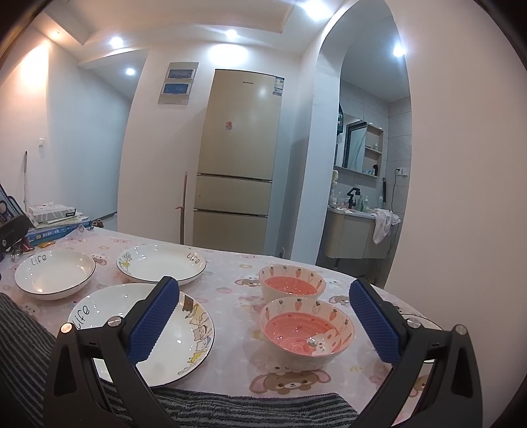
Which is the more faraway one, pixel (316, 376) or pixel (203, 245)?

pixel (203, 245)

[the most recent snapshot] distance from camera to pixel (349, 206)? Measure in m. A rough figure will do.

2.0 meters

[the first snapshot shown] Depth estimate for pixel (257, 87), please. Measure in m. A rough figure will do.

1.2 meters

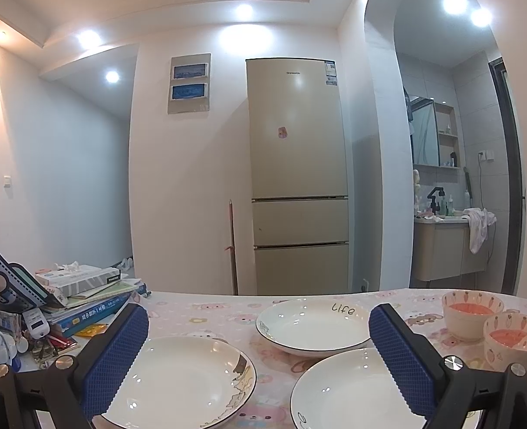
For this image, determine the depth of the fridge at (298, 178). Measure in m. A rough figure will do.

1.4 meters

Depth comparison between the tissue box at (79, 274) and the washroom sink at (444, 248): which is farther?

the washroom sink

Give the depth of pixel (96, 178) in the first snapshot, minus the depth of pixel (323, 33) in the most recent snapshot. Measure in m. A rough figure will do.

0.6 meters

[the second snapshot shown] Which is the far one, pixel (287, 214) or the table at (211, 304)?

pixel (287, 214)

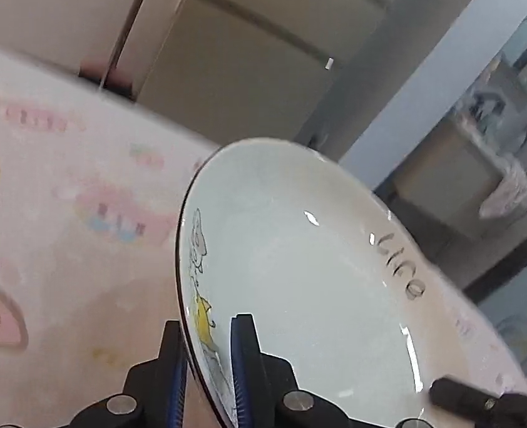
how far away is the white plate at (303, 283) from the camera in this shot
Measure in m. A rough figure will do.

0.2 meters

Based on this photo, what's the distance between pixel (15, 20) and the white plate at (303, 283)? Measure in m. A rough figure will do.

1.7 meters

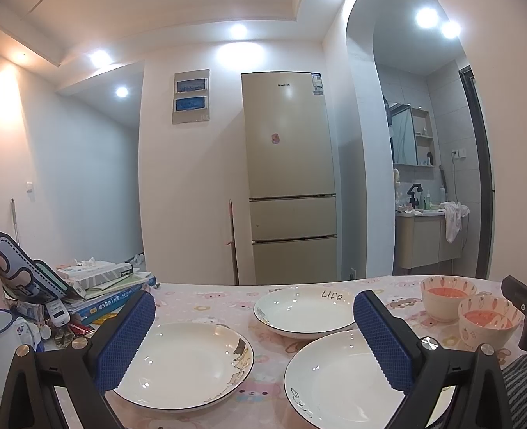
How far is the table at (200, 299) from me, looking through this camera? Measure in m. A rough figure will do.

0.5 meters

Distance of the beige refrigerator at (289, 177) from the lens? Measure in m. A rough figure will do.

1.4 meters

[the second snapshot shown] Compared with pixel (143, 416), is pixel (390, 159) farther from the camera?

yes

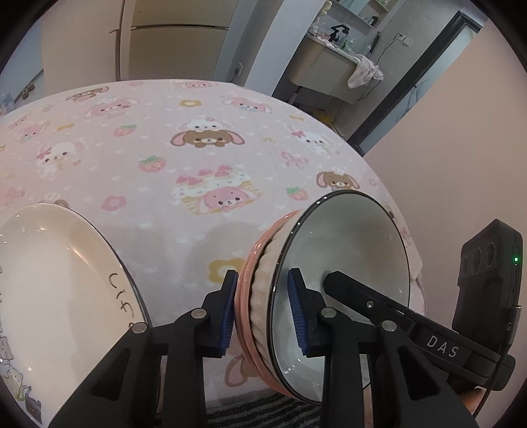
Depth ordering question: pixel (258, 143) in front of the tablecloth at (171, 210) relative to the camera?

no

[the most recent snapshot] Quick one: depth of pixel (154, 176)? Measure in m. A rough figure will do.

0.2 meters

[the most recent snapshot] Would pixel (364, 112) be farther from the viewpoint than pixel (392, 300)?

yes

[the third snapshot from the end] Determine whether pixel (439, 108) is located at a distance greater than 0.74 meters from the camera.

yes

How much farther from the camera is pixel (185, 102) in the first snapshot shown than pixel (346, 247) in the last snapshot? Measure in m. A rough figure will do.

1.5 meters

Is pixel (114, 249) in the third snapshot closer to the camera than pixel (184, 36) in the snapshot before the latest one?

yes

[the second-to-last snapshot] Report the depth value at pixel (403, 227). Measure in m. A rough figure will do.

1.6 meters

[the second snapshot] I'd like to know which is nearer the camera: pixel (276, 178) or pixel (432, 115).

pixel (276, 178)

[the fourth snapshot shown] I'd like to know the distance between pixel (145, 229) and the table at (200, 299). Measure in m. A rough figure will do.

1.5 meters

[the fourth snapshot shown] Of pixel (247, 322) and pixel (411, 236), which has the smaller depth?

pixel (247, 322)

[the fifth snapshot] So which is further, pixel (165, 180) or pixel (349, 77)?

pixel (349, 77)

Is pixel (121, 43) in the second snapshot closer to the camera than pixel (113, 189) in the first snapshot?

yes

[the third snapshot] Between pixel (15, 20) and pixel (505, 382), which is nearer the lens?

pixel (505, 382)

